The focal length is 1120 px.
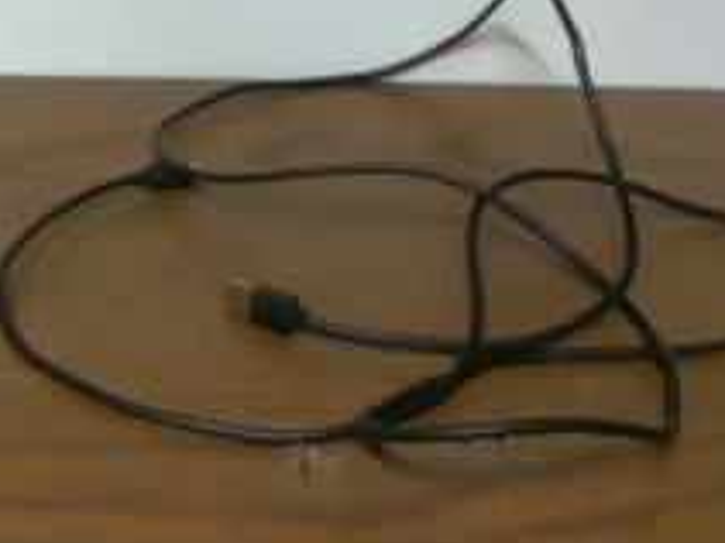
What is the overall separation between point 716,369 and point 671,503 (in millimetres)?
77

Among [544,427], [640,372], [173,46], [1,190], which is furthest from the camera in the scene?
[173,46]

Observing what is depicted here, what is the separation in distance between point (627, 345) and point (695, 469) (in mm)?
64

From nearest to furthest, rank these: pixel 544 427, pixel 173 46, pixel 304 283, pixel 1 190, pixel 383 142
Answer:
pixel 544 427 < pixel 304 283 < pixel 1 190 < pixel 383 142 < pixel 173 46

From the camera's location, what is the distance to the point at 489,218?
1.636ft

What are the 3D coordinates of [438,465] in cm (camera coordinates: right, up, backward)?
(2.4, -6.2, -36.1)

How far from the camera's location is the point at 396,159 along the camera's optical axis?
21.40 inches

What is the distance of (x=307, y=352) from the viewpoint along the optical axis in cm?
40.9

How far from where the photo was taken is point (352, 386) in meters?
0.392

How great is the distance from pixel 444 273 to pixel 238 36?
0.712 ft

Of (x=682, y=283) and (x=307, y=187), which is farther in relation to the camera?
(x=307, y=187)

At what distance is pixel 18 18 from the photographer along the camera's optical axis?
0.589 metres

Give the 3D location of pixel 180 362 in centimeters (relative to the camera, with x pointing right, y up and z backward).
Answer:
(-6.5, -3.2, -39.8)

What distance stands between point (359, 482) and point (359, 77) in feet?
1.047

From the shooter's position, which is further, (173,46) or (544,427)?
(173,46)

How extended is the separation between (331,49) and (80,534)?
354mm

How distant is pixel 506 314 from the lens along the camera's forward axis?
17.14 inches

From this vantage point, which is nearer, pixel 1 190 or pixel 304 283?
pixel 304 283

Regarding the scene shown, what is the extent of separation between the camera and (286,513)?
1.110 ft

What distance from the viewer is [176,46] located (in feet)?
1.981

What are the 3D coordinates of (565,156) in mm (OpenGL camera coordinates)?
(100, 57, -557)

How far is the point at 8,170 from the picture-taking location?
1.679 ft

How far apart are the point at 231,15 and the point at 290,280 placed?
0.209 meters
